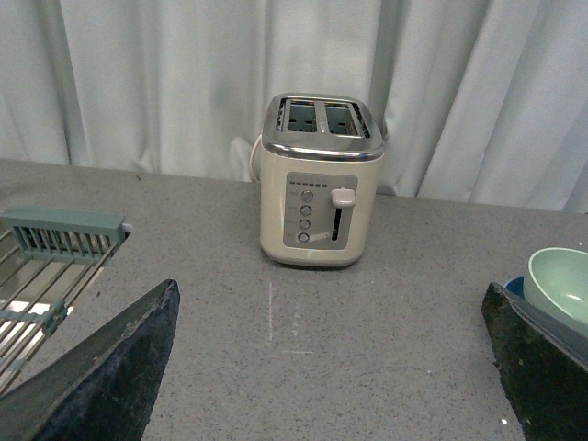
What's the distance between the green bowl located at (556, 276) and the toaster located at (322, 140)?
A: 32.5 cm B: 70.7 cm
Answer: A
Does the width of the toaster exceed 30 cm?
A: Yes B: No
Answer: B
